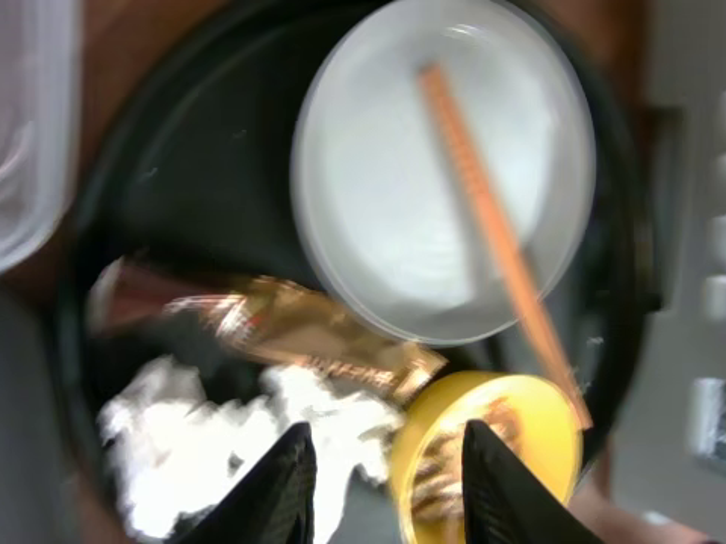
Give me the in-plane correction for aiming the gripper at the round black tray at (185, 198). Left by 0.095 meters; up by 0.004 meters.
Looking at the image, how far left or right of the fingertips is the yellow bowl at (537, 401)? Right by 0.088 meters.
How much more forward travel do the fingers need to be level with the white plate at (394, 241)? 0.183 meters.
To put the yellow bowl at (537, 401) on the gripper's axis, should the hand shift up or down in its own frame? Down.
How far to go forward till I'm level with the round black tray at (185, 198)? 0.147 meters.
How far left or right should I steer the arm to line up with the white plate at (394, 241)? Right by 0.001 meters.
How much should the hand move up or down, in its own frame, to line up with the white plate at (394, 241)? Down by 0.032 meters.
